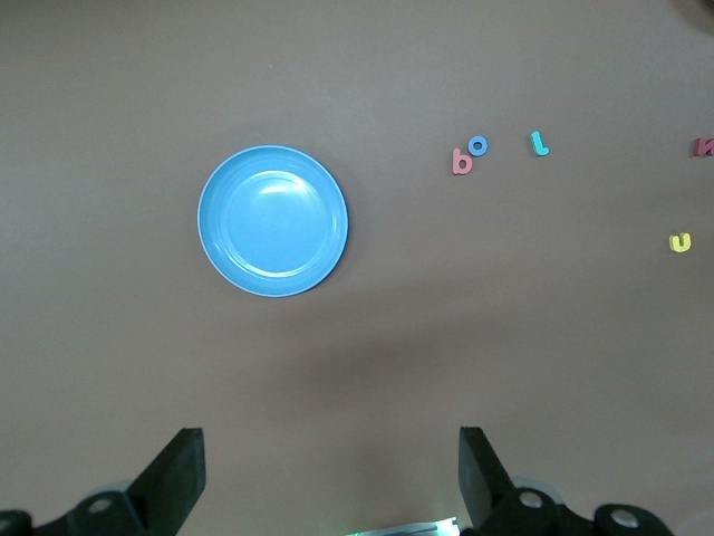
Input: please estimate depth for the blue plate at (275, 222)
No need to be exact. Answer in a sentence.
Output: The range from the camera to the blue plate at (275, 222) is 0.58 meters.
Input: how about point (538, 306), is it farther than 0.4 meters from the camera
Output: Yes.
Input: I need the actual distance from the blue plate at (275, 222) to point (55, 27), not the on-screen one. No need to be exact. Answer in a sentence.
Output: A string stretched from the blue plate at (275, 222) to point (55, 27) would measure 0.37 meters.
